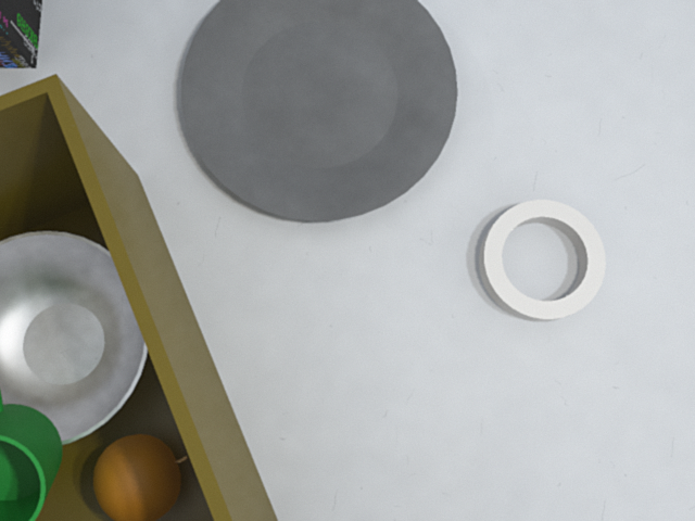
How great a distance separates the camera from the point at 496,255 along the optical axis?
26.84 inches

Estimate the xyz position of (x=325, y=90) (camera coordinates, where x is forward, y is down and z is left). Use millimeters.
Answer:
(729, -161, 21)

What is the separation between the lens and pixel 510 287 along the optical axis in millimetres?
677

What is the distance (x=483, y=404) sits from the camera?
680 millimetres

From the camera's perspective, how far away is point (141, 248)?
1.786ft

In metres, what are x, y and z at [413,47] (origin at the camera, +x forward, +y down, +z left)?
(0.731, -0.202, -0.062)

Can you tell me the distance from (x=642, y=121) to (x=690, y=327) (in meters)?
0.198

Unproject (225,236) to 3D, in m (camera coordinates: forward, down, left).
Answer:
(0.704, -0.022, 0.112)

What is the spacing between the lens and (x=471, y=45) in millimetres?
746

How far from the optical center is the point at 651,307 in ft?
2.299

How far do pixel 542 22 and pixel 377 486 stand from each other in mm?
465

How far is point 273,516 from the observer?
0.637m

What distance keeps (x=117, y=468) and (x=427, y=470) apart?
0.258 m

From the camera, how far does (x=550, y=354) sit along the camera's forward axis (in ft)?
2.265

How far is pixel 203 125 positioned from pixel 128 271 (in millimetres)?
269

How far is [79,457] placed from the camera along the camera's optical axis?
0.660 metres

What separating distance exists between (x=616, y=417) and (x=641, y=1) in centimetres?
40.1

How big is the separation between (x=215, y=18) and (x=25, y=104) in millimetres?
274
